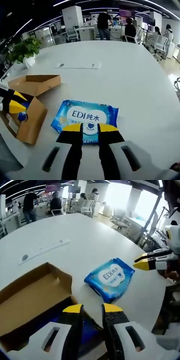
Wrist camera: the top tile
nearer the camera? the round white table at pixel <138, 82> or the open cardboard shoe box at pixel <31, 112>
It's the open cardboard shoe box.
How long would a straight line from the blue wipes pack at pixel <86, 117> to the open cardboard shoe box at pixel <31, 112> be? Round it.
Straight line: 17 cm.
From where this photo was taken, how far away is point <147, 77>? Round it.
I'd say 32 cm.
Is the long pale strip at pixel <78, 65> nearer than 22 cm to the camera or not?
no
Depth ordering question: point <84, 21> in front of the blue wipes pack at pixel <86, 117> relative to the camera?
no
